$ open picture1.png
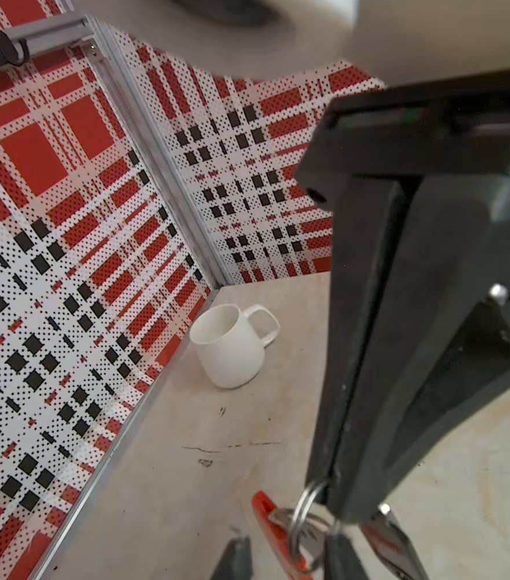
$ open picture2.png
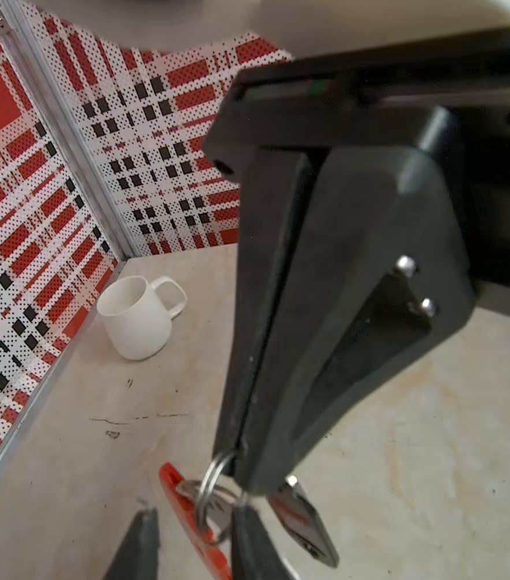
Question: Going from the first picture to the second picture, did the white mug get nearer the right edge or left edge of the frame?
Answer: left edge

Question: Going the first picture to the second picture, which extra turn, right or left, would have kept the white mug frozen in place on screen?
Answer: left

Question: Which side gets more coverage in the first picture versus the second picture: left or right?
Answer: left

